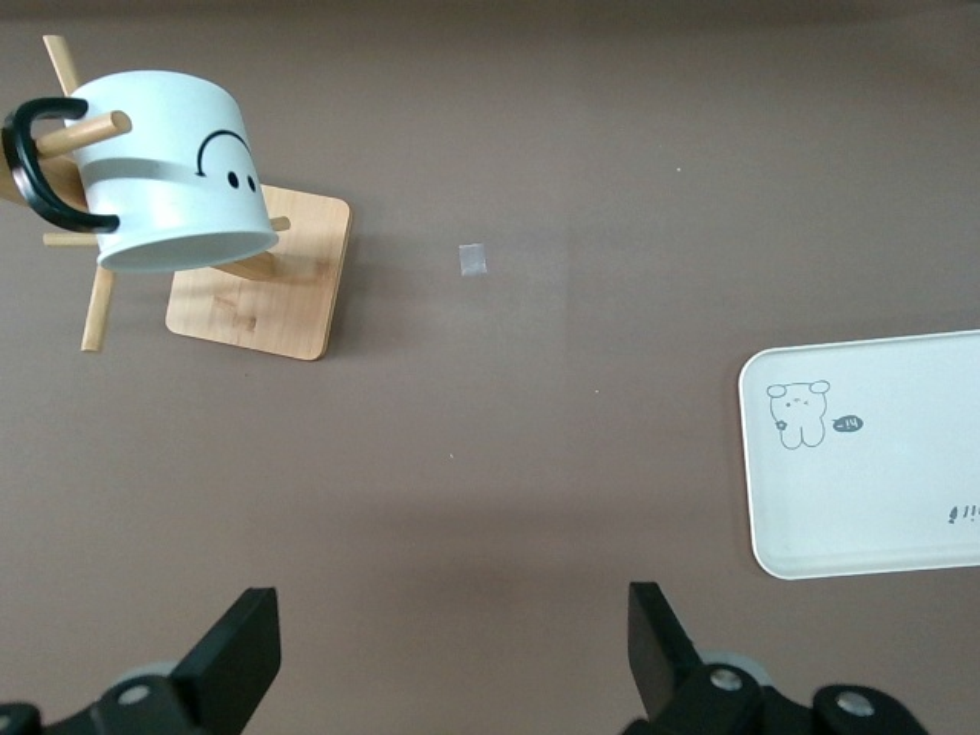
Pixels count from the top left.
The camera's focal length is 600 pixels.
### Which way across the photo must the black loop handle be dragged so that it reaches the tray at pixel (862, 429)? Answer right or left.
right

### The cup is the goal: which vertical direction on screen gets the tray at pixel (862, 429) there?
up

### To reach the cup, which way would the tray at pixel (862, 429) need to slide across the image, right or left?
left

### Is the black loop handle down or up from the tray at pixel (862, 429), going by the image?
up

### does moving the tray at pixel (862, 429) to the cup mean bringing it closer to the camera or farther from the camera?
closer

